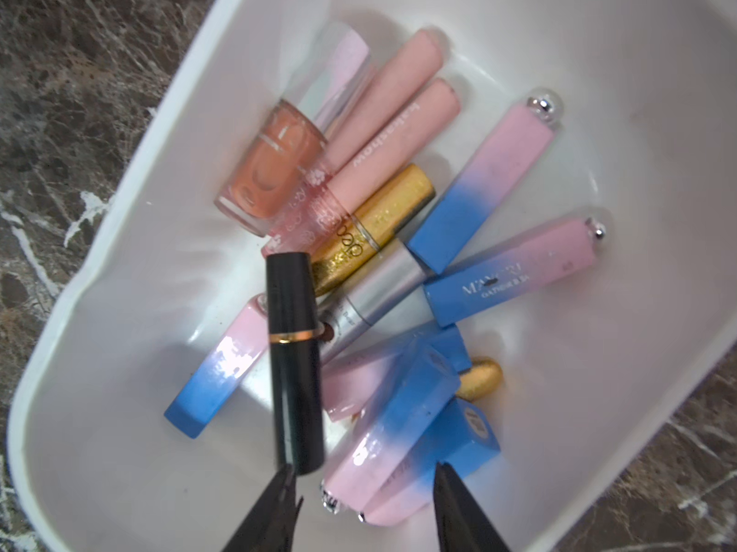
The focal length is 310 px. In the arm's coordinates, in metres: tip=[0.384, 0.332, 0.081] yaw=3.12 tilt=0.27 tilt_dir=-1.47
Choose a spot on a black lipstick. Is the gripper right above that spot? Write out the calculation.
Black lipstick: pixel (296, 373)
Where the gripper would land: (368, 376)
Error right in the image ≈ -0.026 m
Error up in the image ≈ 0.011 m
Image right, in the arm's axes = (cos(yaw), sin(yaw)) = (cos(3.12), sin(3.12)) = (-1.000, 0.022)
Image up, in the arm's axes = (-sin(yaw), cos(yaw)) = (-0.022, -1.000)
Move = error right · image right + error up · image up = -0.026 · (-1.000, 0.022) + 0.011 · (-0.022, -1.000) = (0.026, -0.012) m
New position = tip + move = (0.384, 0.332) + (0.026, -0.012) = (0.410, 0.320) m
Distance to move = √(0.026² + (-0.012)²) = 0.029 m
Lined up (within 0.02 m)? 0.029 ≥ 0.02, so no
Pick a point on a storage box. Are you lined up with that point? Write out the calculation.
Storage box: pixel (642, 143)
Where the gripper would land: (368, 376)
Error right in the image ≈ 0.102 m
Error up in the image ≈ 0.092 m
Image right, in the arm's axes = (cos(yaw), sin(yaw)) = (cos(3.12), sin(3.12)) = (-1.000, 0.022)
Image up, in the arm's axes = (-sin(yaw), cos(yaw)) = (-0.022, -1.000)
Move = error right · image right + error up · image up = 0.102 · (-1.000, 0.022) + 0.092 · (-0.022, -1.000) = (-0.104, -0.090) m
New position = tip + move = (0.384, 0.332) + (-0.104, -0.090) = (0.280, 0.242) m
Distance to move = √((-0.104)² + (-0.090)²) = 0.138 m
Lined up (within 0.02 m)? 0.138 ≥ 0.02, so no
